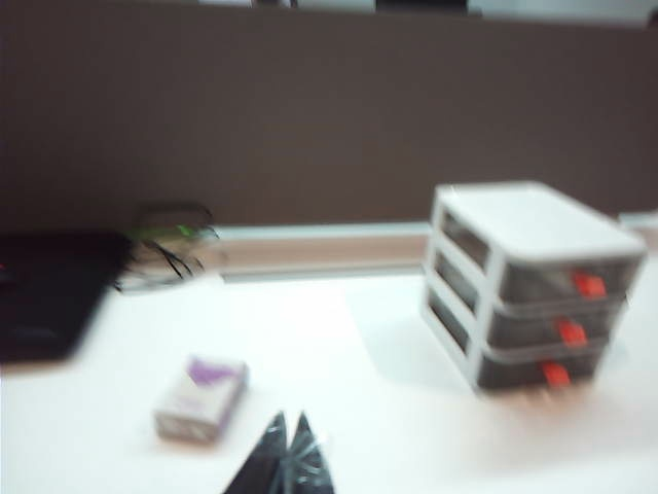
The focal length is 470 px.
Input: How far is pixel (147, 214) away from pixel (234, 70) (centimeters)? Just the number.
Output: 25
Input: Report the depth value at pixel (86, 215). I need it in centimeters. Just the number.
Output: 70
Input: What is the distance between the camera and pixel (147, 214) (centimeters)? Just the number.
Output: 71
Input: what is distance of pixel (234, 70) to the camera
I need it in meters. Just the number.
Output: 0.63
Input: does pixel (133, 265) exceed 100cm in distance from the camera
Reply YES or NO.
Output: NO
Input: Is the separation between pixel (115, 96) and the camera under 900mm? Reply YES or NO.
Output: YES
